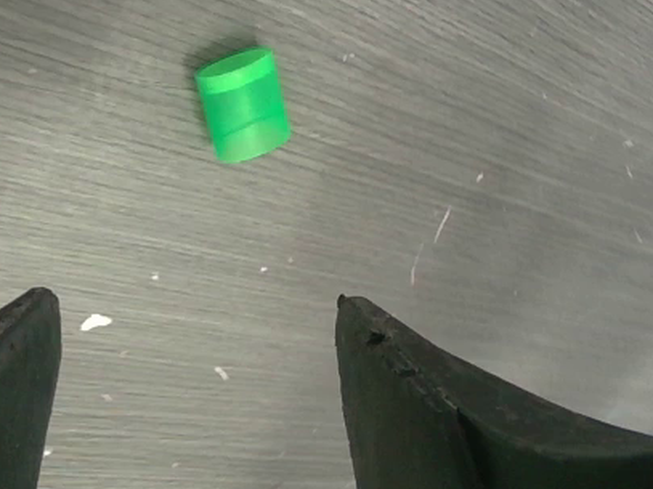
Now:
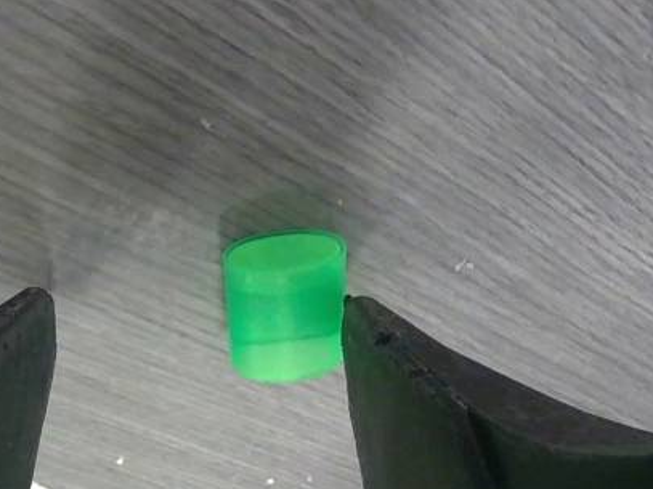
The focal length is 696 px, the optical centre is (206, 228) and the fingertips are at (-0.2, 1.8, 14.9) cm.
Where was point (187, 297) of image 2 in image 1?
[175, 122]
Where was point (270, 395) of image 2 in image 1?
[247, 191]
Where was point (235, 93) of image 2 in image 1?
out of view
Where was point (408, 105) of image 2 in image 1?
out of view
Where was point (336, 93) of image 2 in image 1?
out of view
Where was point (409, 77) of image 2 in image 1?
out of view
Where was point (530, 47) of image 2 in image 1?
out of view
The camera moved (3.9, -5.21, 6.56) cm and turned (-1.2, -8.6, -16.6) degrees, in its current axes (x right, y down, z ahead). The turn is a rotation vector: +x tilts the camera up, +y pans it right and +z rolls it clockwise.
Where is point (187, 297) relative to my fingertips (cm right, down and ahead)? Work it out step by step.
Match in image 1: (175, 122)
Lens distortion: small
Without the rotation = (175, 122) rotated by (1.2, 8.6, 16.6) degrees = (313, 117)
Parallax in y = 117 − 297 = -180 px
Pixels from centre = 117 − 228 = -111 px
Depth = (focal length × move down − pixels from centre × move ahead) / parallax = (696 × (-5.21) − (-111) × 6.56) / (-180) = (-3626.16 − (-728.16)) / (-180) = -2898 / (-180) = 16.1 cm
Right of the camera = (x − centre x) × depth / focal length = (187 − 206) × 16.1 / 696 = -0.4 cm
Down from the camera = (y − centre y) × depth / focal length = (297 − 228) × 16.1 / 696 = 1.6 cm
From the fingertips = (right, down, depth) − fingertips = (-0.4, 1.6, 16.1) − (-0.2, 1.8, 14.9) = (-0.2, -0.2, 1.2) cm
Is that point where the fingertips would close? maybe
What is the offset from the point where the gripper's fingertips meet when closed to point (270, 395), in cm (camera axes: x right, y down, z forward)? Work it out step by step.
Match in image 1: (247, 191)
Lens distortion: small
Without the rotation = (247, 191) rotated by (1.2, 8.6, 16.6) degrees = (364, 204)
Parallax in y = 204 − 395 = -191 px
Pixels from centre = 204 − 228 = -24 px
Depth = (focal length × move down − pixels from centre × move ahead) / parallax = (696 × (-5.21) − (-24) × 6.56) / (-191) = (-3626.16 − (-157.44)) / (-191) = -3468.72 / (-191) = 18.2 cm
Right of the camera = (x − centre x) × depth / focal length = (270 − 206) × 18.2 / 696 = 1.7 cm
Down from the camera = (y − centre y) × depth / focal length = (395 − 228) × 18.2 / 696 = 4.4 cm
From the fingertips = (right, down, depth) − fingertips = (1.7, 4.4, 18.2) − (-0.2, 1.8, 14.9) = (1.9, 2.6, 3.3) cm
Is that point where the fingertips would close? no
